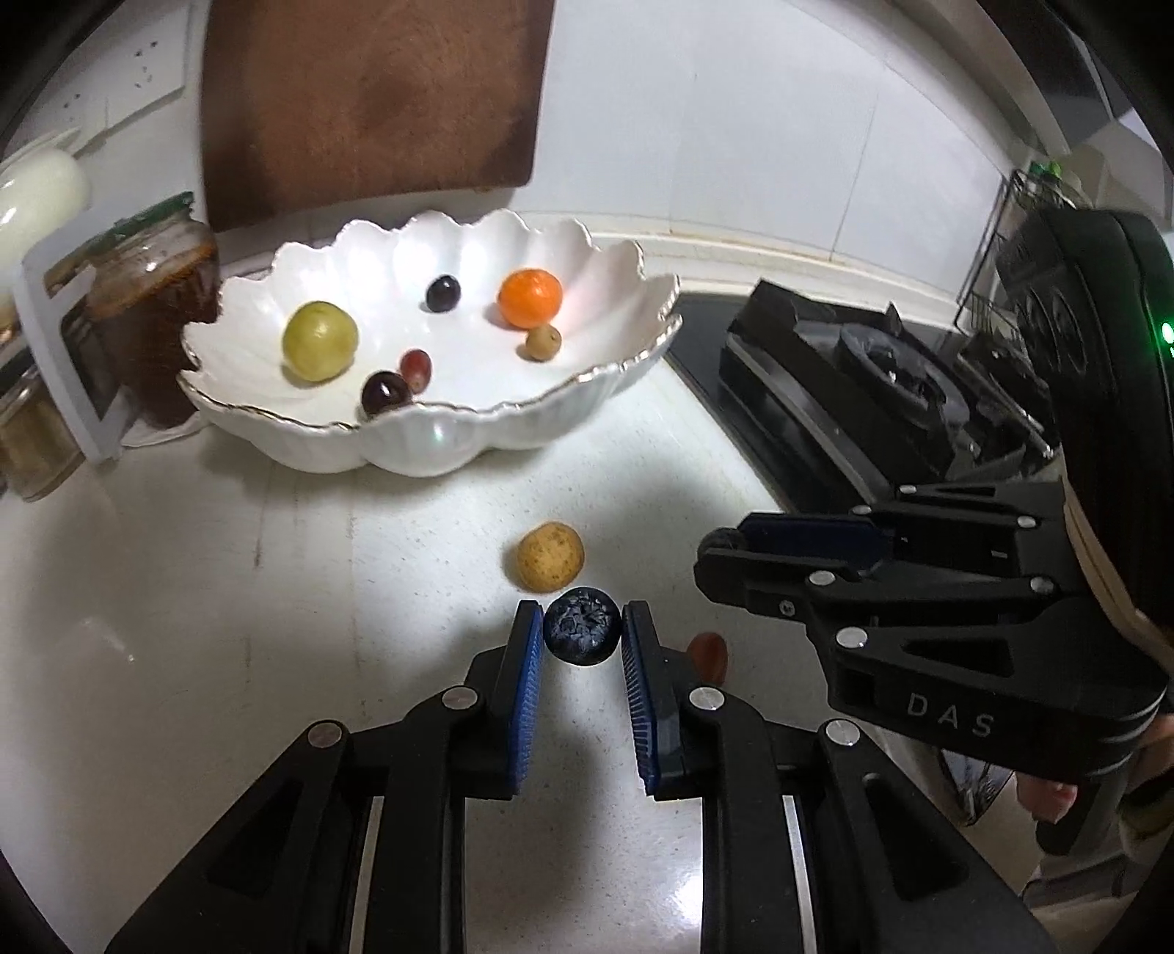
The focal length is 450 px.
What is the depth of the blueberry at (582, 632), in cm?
12.5
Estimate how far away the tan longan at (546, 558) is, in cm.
16.5
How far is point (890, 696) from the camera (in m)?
0.067
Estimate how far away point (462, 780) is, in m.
0.064
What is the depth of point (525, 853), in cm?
10.9
